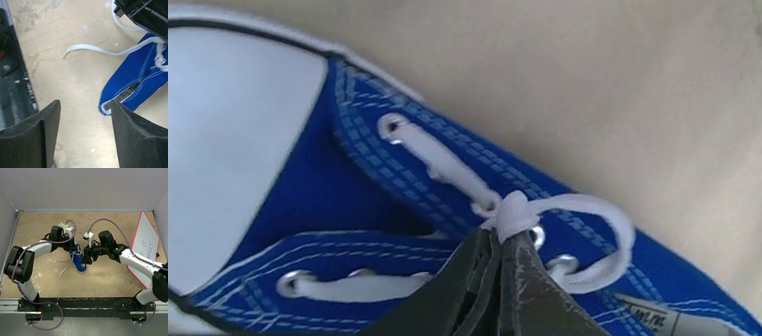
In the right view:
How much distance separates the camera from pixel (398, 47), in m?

0.198 meters

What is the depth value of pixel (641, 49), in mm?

240 millimeters

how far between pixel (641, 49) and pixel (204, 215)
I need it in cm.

18.5 centimeters

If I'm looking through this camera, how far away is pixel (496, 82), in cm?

21.3 centimeters

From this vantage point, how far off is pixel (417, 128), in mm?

155 millimeters

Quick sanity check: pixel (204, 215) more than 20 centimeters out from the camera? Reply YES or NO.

NO

